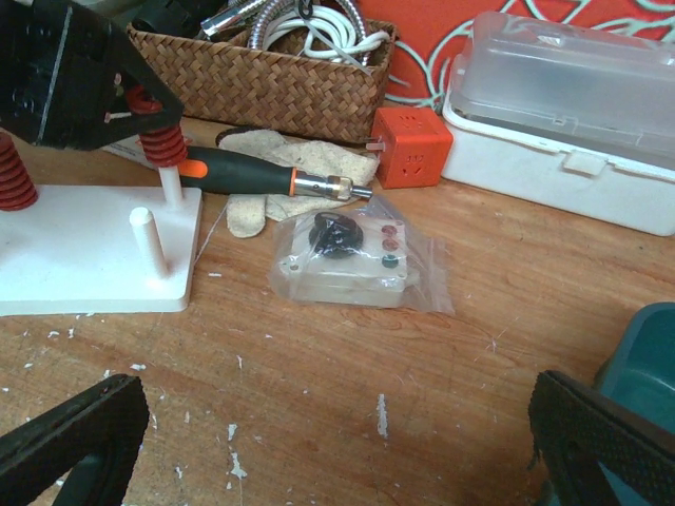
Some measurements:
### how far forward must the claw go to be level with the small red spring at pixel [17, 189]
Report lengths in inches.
Close to 8.6 in.

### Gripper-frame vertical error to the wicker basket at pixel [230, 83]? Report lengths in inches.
Move the gripper 1.5 in up.

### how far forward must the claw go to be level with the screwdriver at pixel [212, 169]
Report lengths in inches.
Close to 10.4 in.

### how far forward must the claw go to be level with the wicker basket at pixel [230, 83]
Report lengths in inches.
Close to 14.6 in.

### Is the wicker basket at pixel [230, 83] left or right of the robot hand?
The wicker basket at pixel [230, 83]? left.

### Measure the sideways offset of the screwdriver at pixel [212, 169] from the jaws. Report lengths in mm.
108 mm left, approximately.

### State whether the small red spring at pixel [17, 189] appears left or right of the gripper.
Looks like left.

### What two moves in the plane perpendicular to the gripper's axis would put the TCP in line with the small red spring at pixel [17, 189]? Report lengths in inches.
Go 9.6 in left and 0.9 in down.

